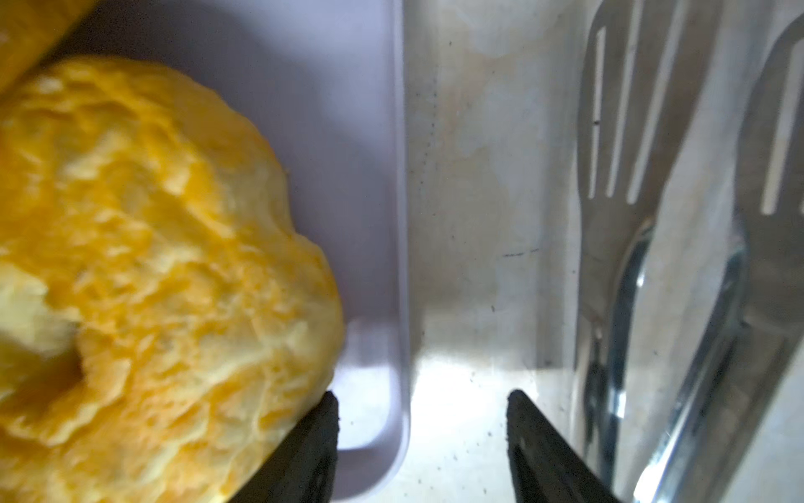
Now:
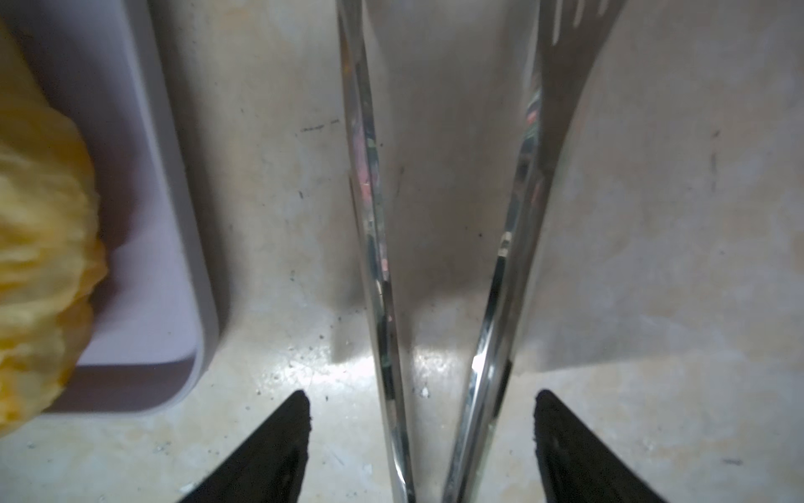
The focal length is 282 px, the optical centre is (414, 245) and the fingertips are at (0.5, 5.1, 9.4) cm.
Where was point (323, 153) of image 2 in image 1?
[520, 276]
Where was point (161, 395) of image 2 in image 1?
[372, 476]
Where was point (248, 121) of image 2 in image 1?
[456, 246]
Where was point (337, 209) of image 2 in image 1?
[524, 323]
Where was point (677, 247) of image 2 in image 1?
out of view
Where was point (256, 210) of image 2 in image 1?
[449, 319]
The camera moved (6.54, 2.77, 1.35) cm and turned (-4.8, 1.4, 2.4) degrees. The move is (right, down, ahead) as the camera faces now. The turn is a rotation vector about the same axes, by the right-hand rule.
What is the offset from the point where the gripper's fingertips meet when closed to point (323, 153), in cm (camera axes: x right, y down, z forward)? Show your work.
Match in image 1: (520, 276)
Lens distortion: small
With the camera's turn undone = (520, 276) rotated by (4.8, -1.4, -2.4) degrees = (512, 248)
Parallax in x = 512 - 323 = 189 px
Pixels from centre = 512 - 414 = 98 px
Depth = (focal length * move right - pixels from centre * move ahead) / parallax = (282 * 6.54 - 98 * 1.35) / 189 = (1844.28 - 132.3) / 189 = 1711.98 / 189 = 9.1 cm
Right of the camera: about -2.9 cm
Down from the camera: about -2.8 cm
Offset = (right, down, depth) - fingertips = (-2.9, -2.8, 9.1) - (0.5, 5.1, 9.4) = (-3.4, -7.9, -0.3) cm
Would closing now pinch that exact spot? no
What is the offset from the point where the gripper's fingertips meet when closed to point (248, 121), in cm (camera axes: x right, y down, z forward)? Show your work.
Match in image 1: (456, 246)
Lens distortion: small
With the camera's turn undone = (456, 246) rotated by (4.8, -1.4, -2.4) degrees = (449, 221)
Parallax in x = 449 - 248 = 201 px
Pixels from centre = 449 - 414 = 35 px
Depth = (focal length * move right - pixels from centre * move ahead) / parallax = (282 * 6.54 - 35 * 1.35) / 201 = (1844.28 - 47.25) / 201 = 1797.03 / 201 = 8.9 cm
Right of the camera: about -5.3 cm
Down from the camera: about -3.7 cm
Offset = (right, down, depth) - fingertips = (-5.3, -3.7, 8.9) - (0.5, 5.1, 9.4) = (-5.8, -8.8, -0.5) cm
Would closing now pinch that exact spot? no
